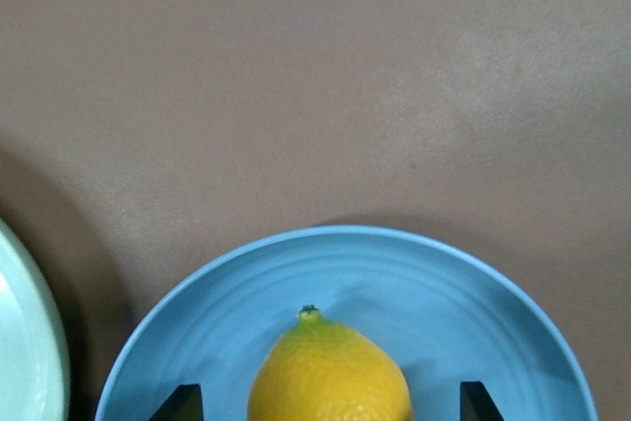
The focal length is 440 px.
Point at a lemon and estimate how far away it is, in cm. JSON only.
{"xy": [330, 419], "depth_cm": 12.5}
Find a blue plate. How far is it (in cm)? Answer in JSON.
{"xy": [450, 318], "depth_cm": 17.3}
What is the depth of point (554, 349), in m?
0.161
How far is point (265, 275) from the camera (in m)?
0.168
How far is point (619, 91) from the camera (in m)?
0.178
